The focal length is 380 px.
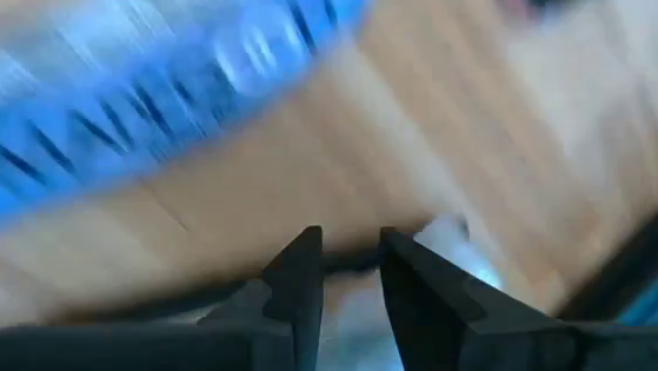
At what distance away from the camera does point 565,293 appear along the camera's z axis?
0.556 feet

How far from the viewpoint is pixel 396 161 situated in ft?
0.426

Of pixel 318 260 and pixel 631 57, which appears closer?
pixel 318 260

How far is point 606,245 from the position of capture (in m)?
0.169

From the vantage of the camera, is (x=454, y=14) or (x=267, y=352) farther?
(x=454, y=14)

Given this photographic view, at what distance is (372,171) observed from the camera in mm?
128

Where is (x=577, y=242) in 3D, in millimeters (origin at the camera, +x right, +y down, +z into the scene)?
(105, 24, 164)

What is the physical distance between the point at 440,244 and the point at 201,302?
8.6cm

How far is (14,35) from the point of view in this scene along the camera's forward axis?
0.090 metres

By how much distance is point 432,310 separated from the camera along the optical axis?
0.233 ft

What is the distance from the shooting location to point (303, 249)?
0.088 metres

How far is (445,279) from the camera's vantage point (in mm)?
74

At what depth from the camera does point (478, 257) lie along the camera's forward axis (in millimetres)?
150

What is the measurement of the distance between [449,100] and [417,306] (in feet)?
0.255

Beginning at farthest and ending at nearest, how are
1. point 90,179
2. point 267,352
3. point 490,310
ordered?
point 90,179 → point 490,310 → point 267,352

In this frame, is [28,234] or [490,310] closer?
[490,310]

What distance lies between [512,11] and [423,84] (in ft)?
0.132

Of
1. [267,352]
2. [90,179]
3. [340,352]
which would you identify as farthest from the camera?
[340,352]

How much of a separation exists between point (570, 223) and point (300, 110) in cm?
12.3

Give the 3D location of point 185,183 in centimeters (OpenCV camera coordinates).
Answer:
(-4.2, -0.1, 11.2)

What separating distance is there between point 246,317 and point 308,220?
0.068 metres

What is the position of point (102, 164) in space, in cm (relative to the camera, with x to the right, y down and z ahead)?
(-5.9, -0.6, 9.8)

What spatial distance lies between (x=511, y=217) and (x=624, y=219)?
0.061 meters
